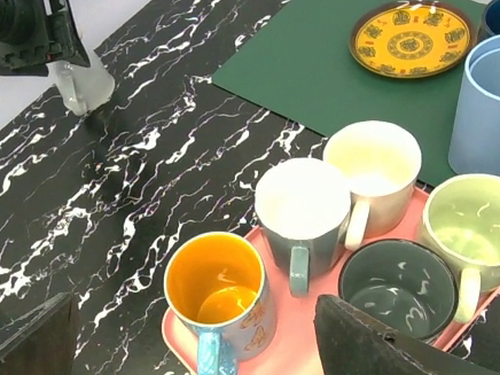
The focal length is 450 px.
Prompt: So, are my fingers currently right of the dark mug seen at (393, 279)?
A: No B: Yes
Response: A

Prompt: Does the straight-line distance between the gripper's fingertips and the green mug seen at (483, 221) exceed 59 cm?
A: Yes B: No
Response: B

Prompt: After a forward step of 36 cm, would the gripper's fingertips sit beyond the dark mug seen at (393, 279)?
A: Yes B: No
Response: A

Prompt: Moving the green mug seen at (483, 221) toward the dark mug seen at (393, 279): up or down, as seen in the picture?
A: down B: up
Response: A

